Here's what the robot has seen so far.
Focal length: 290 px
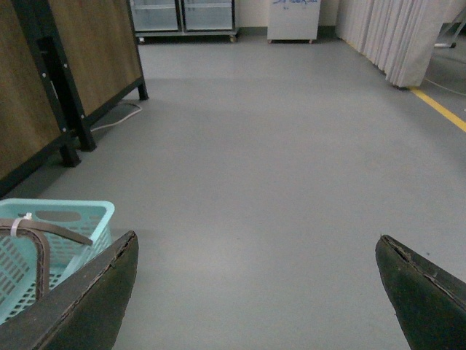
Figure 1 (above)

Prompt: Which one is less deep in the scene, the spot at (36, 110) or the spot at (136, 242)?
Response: The spot at (136, 242)

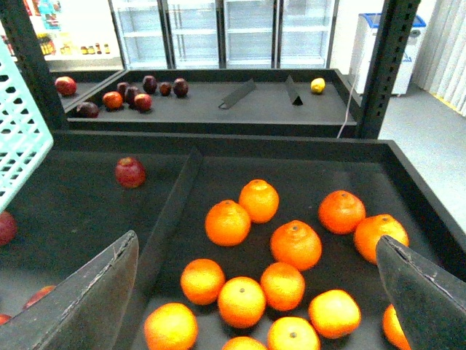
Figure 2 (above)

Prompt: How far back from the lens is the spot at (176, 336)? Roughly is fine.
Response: 418 millimetres

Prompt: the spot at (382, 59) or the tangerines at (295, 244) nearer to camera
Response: The tangerines at (295, 244)

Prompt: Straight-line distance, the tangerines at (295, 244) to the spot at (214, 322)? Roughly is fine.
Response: 197 millimetres

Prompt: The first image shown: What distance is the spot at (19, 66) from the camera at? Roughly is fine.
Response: 881 millimetres

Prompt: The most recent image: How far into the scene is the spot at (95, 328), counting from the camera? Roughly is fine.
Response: 74 millimetres

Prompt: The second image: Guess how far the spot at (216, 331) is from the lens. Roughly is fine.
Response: 476 millimetres

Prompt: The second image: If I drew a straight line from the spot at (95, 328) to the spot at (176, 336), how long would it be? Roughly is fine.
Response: 396 millimetres

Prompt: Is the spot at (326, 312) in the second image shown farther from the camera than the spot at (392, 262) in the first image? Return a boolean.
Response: True

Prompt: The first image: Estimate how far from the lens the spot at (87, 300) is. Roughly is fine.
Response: 70 millimetres

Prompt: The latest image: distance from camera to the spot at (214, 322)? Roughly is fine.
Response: 489 millimetres

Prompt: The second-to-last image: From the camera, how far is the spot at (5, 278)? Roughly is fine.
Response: 624 millimetres

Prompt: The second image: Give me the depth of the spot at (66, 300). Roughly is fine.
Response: 67 millimetres

